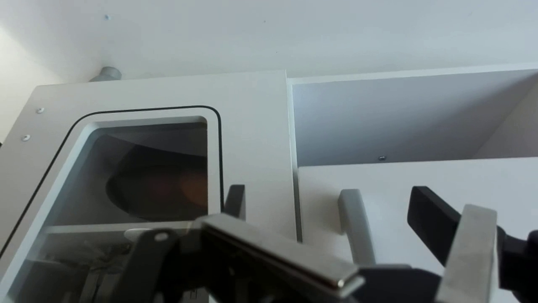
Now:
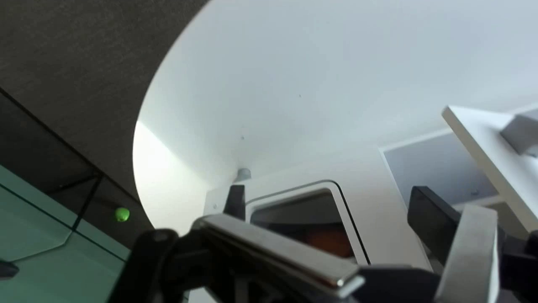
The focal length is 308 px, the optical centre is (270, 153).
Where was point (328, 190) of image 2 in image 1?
[204, 120]
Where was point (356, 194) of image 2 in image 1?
[239, 133]
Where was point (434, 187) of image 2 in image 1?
[342, 142]
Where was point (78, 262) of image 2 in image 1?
out of view
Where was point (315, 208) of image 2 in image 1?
[186, 141]
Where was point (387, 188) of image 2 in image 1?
[280, 134]
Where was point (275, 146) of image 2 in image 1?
[157, 45]
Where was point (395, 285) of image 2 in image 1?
on the gripper
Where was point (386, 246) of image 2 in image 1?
[254, 212]
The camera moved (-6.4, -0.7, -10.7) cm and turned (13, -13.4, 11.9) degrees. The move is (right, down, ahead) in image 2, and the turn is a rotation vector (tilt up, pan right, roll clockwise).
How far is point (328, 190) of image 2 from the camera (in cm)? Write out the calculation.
Same point in image 1: (204, 120)
Lens distortion: small
Corrected for the turn = (204, 120) rotated by (-13, 13.4, -11.9) degrees = (279, 197)
Disparity in x = 279 - 328 = -49 px
Pixels from centre = 279 - 270 = 9 px
Depth = (focal length * move right - pixels from centre * move ahead) / disparity = (308 * (-6.4) - 9 * (-10.7)) / (-49) = (-1971.2 - (-96.3)) / (-49) = -1874.9 / (-49) = 38.3 cm
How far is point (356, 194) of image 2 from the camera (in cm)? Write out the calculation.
Same point in image 1: (239, 133)
Lens distortion: small
Corrected for the turn = (239, 133) rotated by (-13, 13.4, -11.9) degrees = (315, 203)
Disparity in x = 315 - 356 = -41 px
Pixels from centre = 315 - 270 = 45 px
Depth = (focal length * move right - pixels from centre * move ahead) / disparity = (308 * (-6.4) - 45 * (-10.7)) / (-41) = (-1971.2 - (-481.5)) / (-41) = -1489.7 / (-41) = 36.3 cm
